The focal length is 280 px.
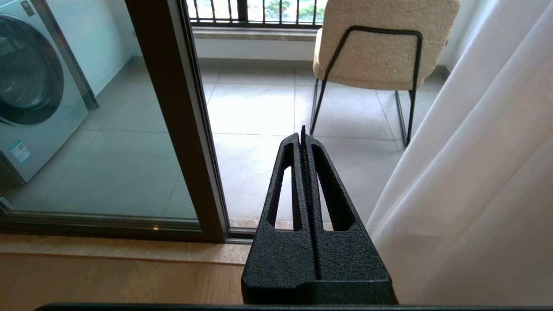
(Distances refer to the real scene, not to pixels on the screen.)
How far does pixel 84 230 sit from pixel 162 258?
364 mm

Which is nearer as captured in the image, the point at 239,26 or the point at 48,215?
the point at 48,215

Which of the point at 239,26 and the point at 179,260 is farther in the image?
the point at 239,26

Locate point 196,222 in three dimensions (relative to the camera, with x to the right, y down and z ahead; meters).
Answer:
(-0.327, 0.257, 1.165)

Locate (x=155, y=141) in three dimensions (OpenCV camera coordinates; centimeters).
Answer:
(-36.8, -5.9, 85.9)

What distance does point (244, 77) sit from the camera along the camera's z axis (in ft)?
7.203

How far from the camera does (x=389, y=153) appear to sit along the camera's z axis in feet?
5.283

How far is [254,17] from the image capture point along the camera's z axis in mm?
2299

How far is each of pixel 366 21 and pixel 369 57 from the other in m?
0.179

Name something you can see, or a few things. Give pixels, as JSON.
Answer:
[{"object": "curtain", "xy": [475, 172]}]

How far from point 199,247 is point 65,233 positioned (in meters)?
0.591

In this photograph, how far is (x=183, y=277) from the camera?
110.6 centimetres

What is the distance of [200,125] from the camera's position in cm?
77.3

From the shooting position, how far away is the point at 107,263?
1.140 meters

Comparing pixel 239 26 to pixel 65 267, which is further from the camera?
pixel 239 26

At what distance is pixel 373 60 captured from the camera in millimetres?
1333

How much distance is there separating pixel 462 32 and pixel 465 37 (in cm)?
7.4

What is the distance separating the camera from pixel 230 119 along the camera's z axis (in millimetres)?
1824
